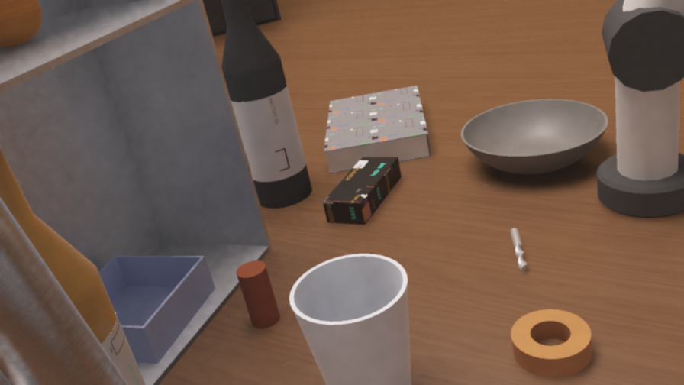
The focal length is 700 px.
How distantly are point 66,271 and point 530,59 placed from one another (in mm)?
1011

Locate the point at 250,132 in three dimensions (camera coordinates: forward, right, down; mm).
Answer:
(870, -114, -75)

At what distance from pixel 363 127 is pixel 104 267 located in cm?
42.9

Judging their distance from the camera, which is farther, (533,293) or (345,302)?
(533,293)

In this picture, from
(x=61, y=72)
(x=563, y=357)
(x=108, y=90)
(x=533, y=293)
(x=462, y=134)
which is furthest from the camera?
(x=462, y=134)

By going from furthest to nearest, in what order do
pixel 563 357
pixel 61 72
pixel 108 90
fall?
1. pixel 108 90
2. pixel 61 72
3. pixel 563 357

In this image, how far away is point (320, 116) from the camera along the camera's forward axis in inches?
47.30

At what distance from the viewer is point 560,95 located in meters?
1.072

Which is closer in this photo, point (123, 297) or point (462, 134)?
point (123, 297)

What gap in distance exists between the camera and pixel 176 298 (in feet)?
2.258

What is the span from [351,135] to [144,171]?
0.305m

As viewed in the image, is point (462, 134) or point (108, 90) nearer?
point (108, 90)

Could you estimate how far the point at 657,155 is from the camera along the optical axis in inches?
27.85

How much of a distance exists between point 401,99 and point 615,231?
46.3 centimetres

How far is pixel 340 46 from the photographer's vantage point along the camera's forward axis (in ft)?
5.255

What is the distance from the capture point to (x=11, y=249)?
0.976 ft

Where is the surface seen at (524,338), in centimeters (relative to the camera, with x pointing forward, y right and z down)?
(56.7, 14.9, 11.9)

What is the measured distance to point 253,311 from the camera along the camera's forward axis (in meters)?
0.675

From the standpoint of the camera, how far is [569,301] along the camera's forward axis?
0.628 metres

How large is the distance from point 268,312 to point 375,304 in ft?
0.493

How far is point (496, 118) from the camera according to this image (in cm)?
94.6

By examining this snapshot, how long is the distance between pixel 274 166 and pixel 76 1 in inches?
11.74

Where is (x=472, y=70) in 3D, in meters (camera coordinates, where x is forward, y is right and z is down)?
(1.259, 0.237, -0.220)
